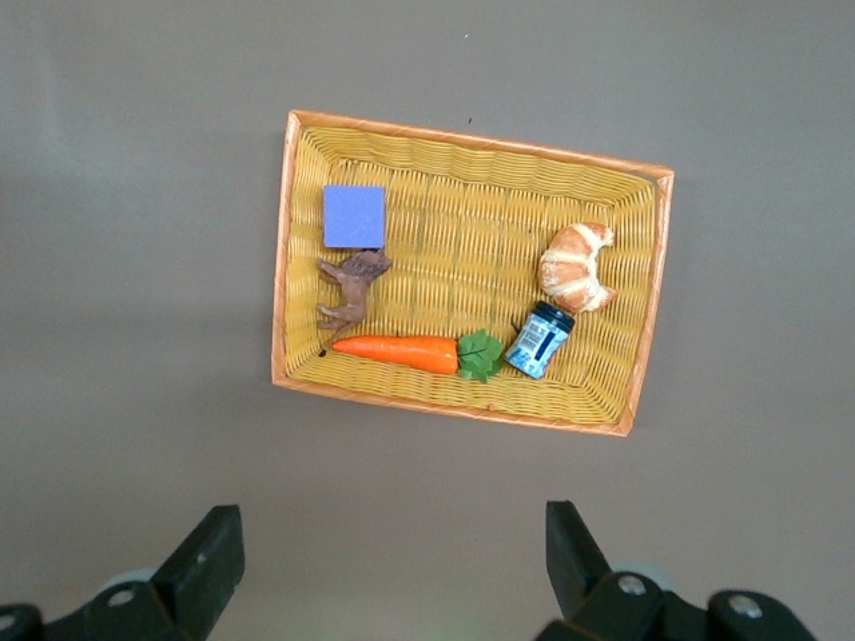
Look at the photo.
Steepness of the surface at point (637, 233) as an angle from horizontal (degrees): 57 degrees
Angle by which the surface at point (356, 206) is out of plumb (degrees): 87 degrees
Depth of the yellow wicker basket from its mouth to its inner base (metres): 0.067 metres
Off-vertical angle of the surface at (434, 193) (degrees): 87 degrees
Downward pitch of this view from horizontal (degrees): 82 degrees
